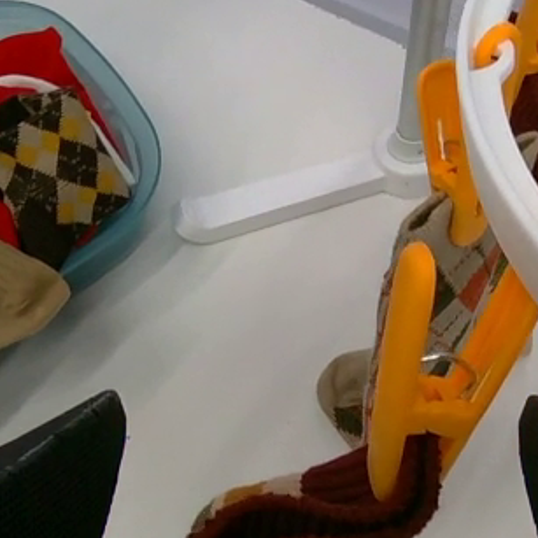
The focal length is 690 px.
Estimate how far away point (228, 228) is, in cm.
50.4
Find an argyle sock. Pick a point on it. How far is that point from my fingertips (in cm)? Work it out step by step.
Where the fingertips would meet: pixel (319, 411), depth: about 14.9 cm
Argyle sock: pixel (51, 167), depth: about 40.3 cm
Ahead = object depth - fingertip depth = 40.3 - 14.9 = 25.4 cm
Right of the fingertips: about -16.3 cm
Down from the fingertips: about -11.3 cm
Distance = sqrt(ahead^2 + right^2 + down^2) = sqrt(25.4^2 + (-16.3)^2 + (-11.3)^2) = 32.2 cm
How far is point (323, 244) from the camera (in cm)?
51.1
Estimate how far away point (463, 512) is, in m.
0.416
